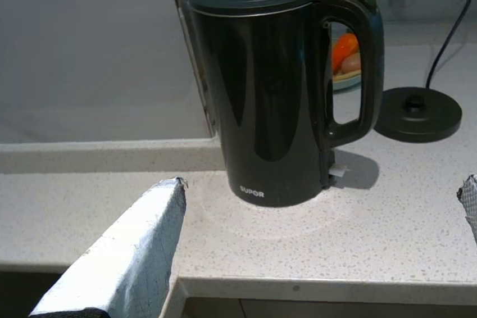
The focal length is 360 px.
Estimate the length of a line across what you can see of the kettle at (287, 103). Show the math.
Physical size ~ 16.9 cm
Edges: (213, 103), (380, 103)
Size in the image = 380 - 213 = 167 px
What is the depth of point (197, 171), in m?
0.499
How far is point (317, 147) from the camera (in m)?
0.403
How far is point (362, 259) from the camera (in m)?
0.388
